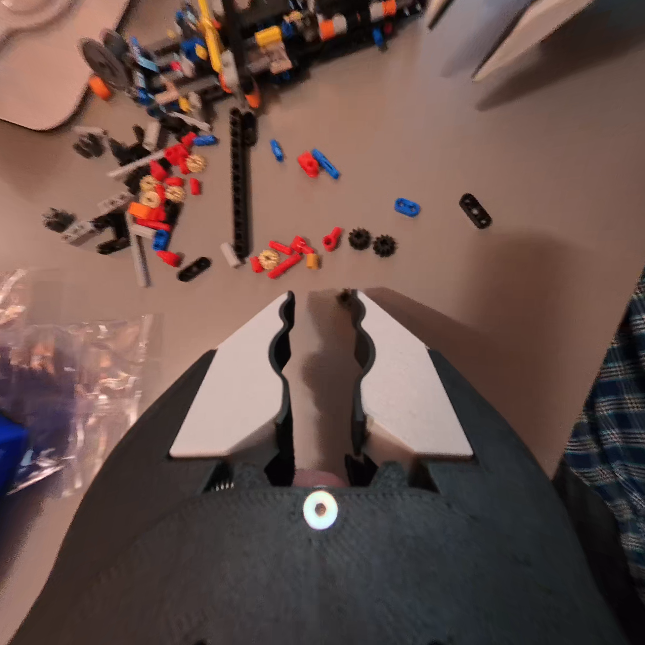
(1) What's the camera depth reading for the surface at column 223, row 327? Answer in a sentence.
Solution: I'd say 17.5 centimeters.
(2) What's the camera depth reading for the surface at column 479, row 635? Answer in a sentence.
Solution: I'd say 3.7 centimeters.
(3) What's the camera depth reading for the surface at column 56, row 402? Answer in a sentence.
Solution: I'd say 17.8 centimeters.
